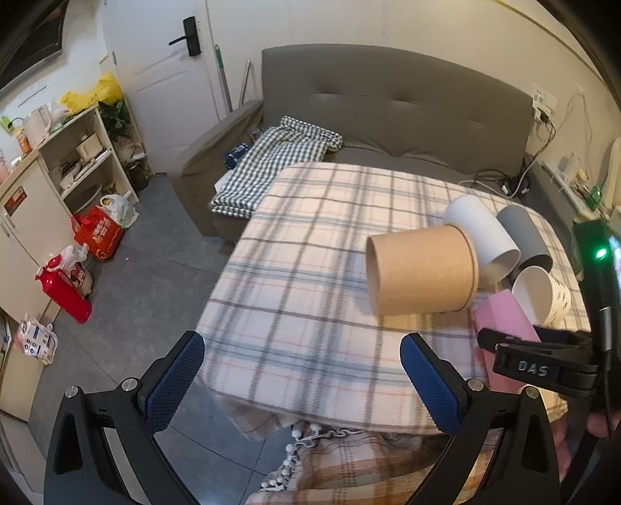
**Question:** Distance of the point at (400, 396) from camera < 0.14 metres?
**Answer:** no

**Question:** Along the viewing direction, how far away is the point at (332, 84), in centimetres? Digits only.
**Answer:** 74

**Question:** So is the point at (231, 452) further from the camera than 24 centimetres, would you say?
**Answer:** yes

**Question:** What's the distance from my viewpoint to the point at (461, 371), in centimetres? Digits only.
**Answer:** 18

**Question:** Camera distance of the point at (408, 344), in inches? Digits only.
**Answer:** 4

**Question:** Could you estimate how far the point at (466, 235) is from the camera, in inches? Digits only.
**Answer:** 7

